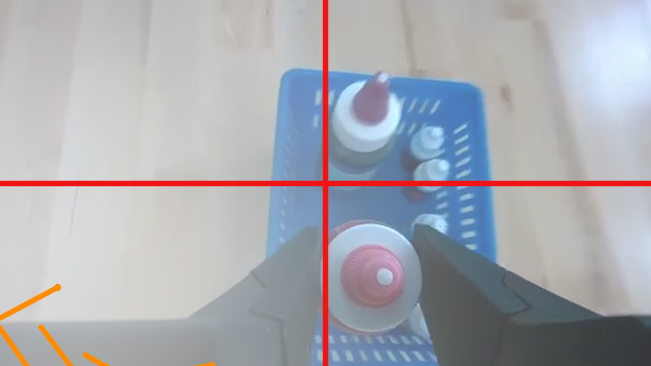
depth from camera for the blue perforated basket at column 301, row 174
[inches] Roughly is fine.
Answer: Approximately 9 in
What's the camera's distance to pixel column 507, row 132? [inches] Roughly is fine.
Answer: Approximately 11 in
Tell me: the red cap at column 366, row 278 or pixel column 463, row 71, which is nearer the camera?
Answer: The red cap at column 366, row 278
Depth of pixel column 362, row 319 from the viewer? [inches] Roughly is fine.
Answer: Approximately 4 in
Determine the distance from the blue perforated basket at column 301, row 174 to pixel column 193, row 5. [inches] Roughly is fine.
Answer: Approximately 6 in
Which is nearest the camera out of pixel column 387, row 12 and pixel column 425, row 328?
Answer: Pixel column 425, row 328
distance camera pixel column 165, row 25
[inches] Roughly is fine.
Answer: Approximately 11 in
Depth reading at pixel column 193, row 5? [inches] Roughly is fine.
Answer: Approximately 11 in
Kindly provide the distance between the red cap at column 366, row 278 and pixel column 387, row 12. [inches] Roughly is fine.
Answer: Approximately 10 in
